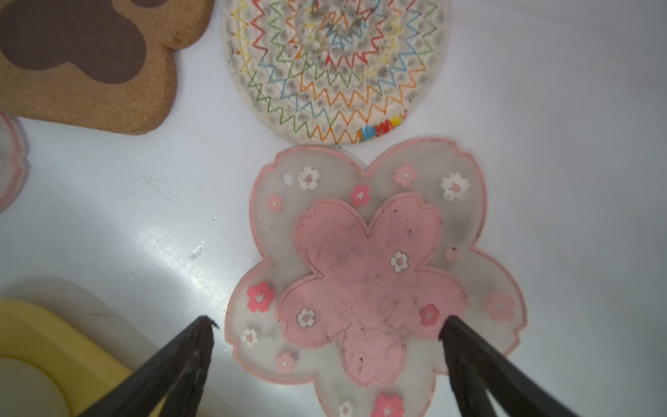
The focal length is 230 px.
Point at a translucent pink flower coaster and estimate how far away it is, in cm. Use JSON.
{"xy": [373, 264], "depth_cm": 12.3}
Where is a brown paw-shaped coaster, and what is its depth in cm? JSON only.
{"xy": [89, 68], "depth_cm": 10.9}
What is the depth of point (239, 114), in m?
0.12
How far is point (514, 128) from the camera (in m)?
0.12
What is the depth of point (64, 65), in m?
0.11
